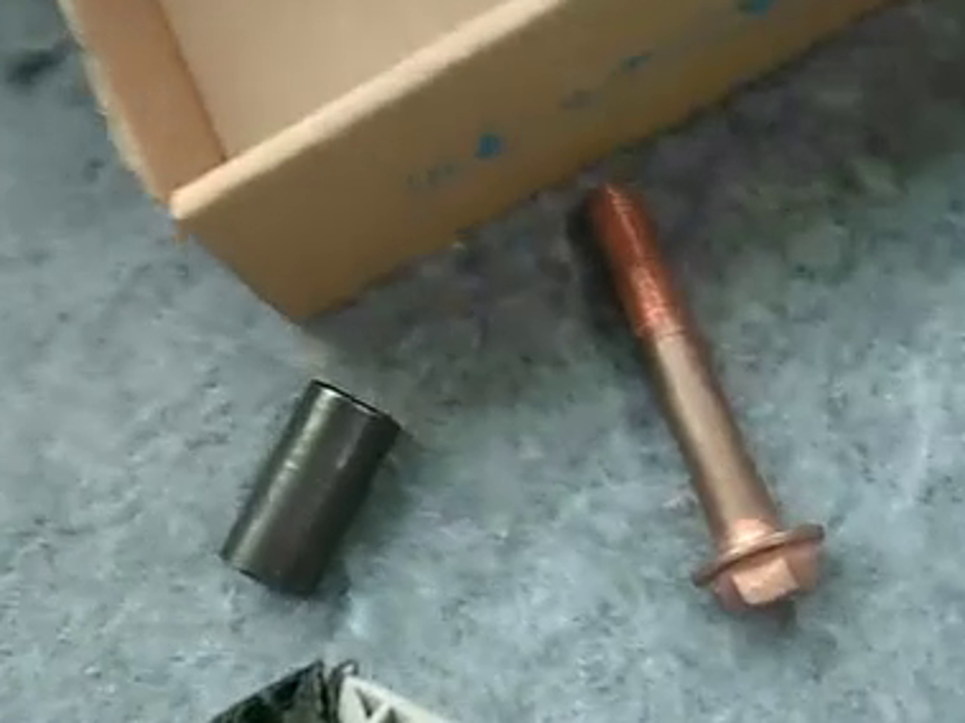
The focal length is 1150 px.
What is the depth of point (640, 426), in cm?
19.0
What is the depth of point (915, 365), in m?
0.18
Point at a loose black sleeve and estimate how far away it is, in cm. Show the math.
Location: (311, 487)
Opposite edges: (261, 581), (358, 399)
Apparent span = √((358 − 261)² + (581 − 399)²) = 206 px
True span ≈ 3.4 cm
Depth = focal length × true span / apparent span = 1150 × 3.4 / 206 = 19.0 cm
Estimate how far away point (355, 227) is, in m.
0.18
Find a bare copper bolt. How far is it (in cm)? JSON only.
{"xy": [693, 406], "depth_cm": 18.0}
